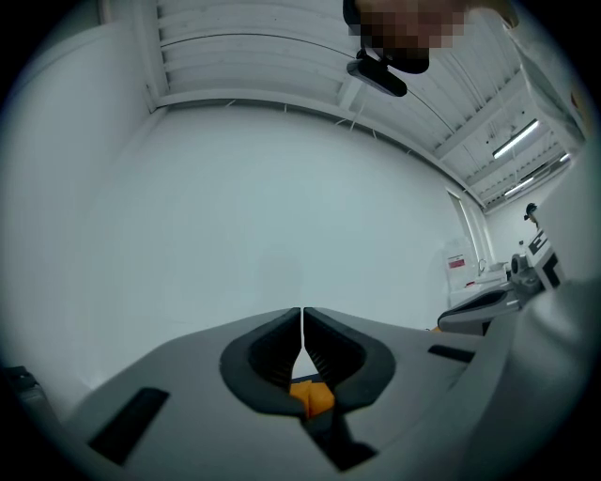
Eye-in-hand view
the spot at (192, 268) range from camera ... 56 centimeters.
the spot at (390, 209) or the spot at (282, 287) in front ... The spot at (282, 287).
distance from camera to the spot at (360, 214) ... 90 centimeters.
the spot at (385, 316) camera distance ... 70 centimeters.
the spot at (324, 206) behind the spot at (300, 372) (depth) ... 34 centimeters.
